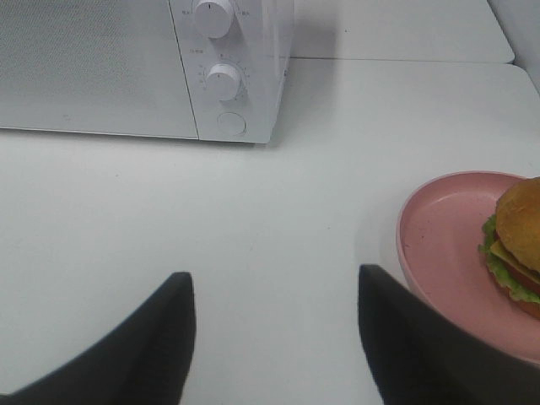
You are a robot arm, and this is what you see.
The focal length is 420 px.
### How far does the hand need to go straight ahead to be even with the pink plate near (439, 252) (centimetres)? Digits only.
26.5

### Tell me the along-axis distance from the gripper's tips to the burger near (515, 240). Use centimetres. Digits only.
19.8

### Figure out whether the burger near (515, 240) lies left or right of the hand.
right

### Relative to where the hand is now, is the pink plate near (439, 252) left or right?
right

